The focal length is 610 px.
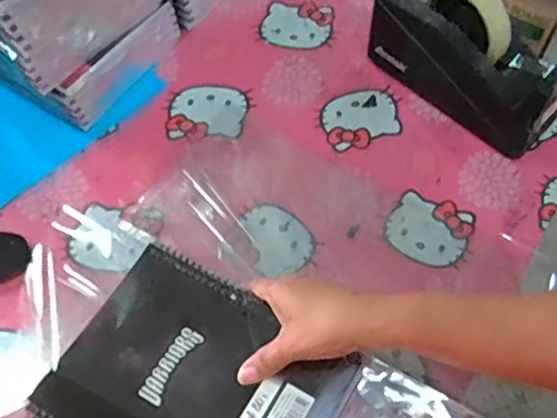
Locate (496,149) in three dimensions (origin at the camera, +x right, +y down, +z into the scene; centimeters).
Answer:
(22.3, -6.1, 60.9)

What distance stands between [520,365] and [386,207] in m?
0.238

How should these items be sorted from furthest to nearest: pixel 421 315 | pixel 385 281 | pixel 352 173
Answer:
pixel 352 173
pixel 385 281
pixel 421 315

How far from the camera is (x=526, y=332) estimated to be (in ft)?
1.214

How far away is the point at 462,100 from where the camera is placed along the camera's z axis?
1.979ft

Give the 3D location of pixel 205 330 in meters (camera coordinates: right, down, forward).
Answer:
(-0.056, 0.094, 0.470)

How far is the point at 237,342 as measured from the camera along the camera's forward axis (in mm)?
464

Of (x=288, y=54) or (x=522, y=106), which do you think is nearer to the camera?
(x=522, y=106)

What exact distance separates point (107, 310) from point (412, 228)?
0.281 metres

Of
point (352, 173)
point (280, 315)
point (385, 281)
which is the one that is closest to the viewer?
point (280, 315)

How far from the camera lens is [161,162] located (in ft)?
2.035

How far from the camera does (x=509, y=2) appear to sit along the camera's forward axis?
1.524m

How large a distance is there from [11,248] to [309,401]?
0.301m

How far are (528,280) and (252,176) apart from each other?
28.0 centimetres

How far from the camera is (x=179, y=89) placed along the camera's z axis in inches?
26.17

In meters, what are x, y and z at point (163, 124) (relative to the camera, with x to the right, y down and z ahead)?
(-0.117, -0.085, 0.644)

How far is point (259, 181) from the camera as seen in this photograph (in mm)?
604

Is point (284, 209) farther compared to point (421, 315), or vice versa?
point (284, 209)

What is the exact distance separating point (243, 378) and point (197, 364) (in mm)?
38

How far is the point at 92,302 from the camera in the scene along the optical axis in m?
0.552

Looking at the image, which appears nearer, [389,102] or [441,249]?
[441,249]

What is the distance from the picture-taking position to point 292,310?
427 millimetres

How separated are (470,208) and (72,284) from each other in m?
0.378
